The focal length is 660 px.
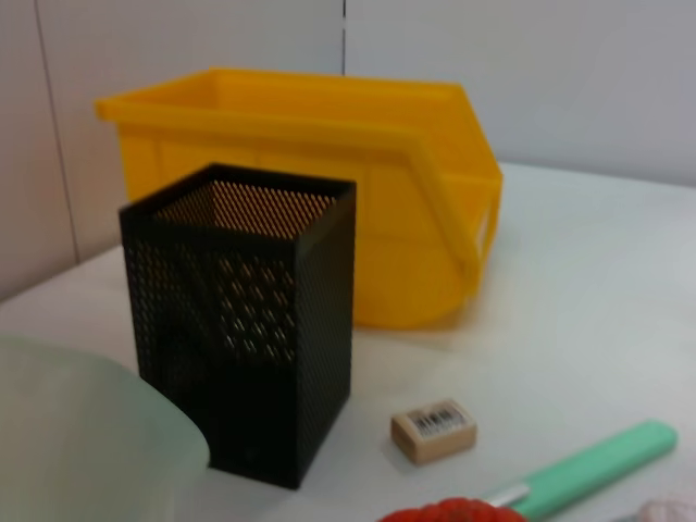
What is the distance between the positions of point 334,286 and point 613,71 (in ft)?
1.637

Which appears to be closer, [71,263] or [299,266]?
[299,266]

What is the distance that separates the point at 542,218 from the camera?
0.554 meters

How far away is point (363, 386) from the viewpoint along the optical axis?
33.3 centimetres

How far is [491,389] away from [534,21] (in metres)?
0.458

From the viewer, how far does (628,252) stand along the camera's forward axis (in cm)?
48.9

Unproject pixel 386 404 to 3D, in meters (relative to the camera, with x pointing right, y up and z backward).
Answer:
(0.022, -0.068, -0.321)

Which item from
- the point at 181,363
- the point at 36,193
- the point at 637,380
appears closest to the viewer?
the point at 181,363

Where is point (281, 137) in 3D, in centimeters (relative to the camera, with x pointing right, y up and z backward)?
(-3.1, 6.5, -33.9)

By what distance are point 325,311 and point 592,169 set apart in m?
0.510

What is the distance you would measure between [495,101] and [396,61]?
0.383 feet

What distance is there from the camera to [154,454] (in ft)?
0.721

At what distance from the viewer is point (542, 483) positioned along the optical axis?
0.259 meters

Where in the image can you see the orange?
(450, 511)

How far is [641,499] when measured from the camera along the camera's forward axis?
0.875ft

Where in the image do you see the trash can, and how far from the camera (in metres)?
(326, 185), 0.286 metres

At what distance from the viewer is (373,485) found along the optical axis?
0.889 ft

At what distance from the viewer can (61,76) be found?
1.421 ft

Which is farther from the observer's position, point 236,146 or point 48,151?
point 48,151

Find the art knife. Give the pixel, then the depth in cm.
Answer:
(593, 474), 26.5 cm
